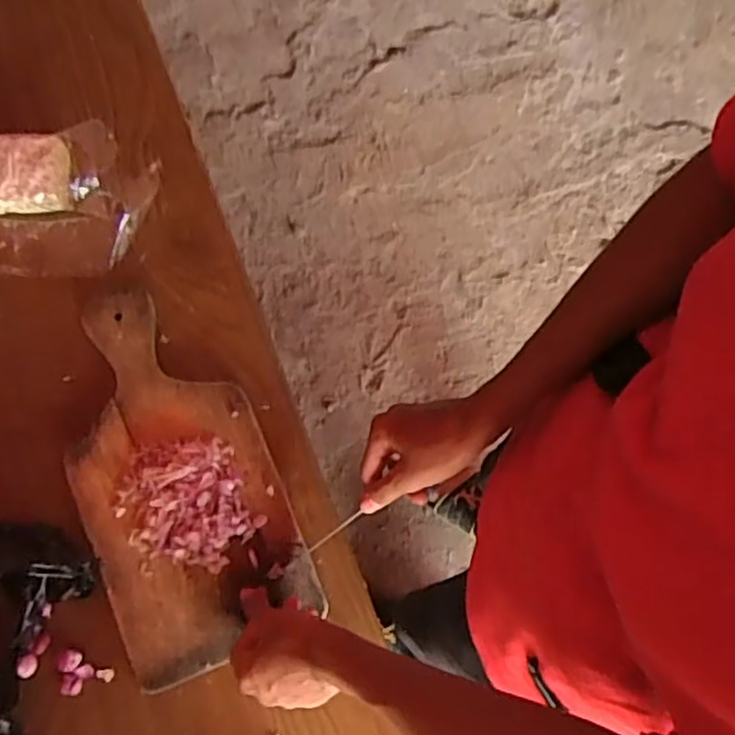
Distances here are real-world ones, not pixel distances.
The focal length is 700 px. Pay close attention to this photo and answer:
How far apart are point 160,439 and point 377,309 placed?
0.86m

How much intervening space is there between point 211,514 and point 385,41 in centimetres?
133.2

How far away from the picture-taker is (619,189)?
4.937 feet

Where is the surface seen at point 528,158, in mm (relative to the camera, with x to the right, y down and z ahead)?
(346, -445, 1525)

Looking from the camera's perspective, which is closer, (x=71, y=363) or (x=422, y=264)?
(x=71, y=363)

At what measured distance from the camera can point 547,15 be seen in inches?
63.68

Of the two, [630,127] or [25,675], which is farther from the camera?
[630,127]

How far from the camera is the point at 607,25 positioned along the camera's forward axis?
5.272 feet

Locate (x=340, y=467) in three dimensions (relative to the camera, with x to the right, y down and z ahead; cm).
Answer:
(-5.2, 19.6, 135.7)

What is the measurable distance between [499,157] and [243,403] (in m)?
1.09

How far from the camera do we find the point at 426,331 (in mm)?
1411

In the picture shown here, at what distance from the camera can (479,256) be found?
147.4 cm

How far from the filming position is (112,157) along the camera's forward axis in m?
0.69

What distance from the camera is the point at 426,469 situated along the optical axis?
517 millimetres

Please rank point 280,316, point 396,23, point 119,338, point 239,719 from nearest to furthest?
point 239,719 → point 119,338 → point 280,316 → point 396,23

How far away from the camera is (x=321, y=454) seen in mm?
1354

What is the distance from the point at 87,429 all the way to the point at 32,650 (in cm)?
19.2

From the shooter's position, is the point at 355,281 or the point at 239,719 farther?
the point at 355,281

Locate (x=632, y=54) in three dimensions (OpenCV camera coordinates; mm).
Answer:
(593, -695, 1600)

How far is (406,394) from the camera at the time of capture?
4.544ft

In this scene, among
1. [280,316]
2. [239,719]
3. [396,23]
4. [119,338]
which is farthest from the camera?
[396,23]

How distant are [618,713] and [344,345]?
110.2cm

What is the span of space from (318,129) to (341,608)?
1.20 meters
